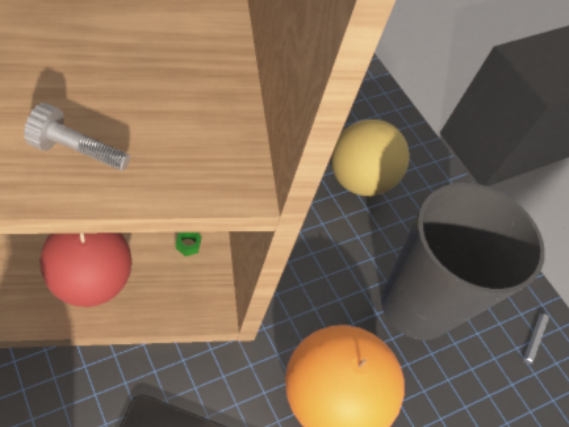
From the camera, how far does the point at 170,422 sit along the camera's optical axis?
424 mm

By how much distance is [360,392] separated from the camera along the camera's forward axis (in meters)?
0.398

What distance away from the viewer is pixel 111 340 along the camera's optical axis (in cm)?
44.9

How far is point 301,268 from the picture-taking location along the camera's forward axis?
525 millimetres

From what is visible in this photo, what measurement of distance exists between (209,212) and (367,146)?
0.236 metres

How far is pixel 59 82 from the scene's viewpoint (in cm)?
35.5

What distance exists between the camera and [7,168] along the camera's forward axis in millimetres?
316

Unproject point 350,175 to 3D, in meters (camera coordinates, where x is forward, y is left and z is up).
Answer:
(0.539, -0.055, 0.032)

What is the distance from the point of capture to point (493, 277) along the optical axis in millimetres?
481

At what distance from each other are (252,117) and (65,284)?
6.84 inches

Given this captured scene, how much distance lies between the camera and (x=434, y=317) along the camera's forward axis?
18.24 inches

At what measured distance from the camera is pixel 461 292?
1.372 ft

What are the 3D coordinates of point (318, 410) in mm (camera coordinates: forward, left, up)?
(401, -22, -128)

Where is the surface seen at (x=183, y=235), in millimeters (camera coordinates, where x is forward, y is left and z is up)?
(495, 82, -18)
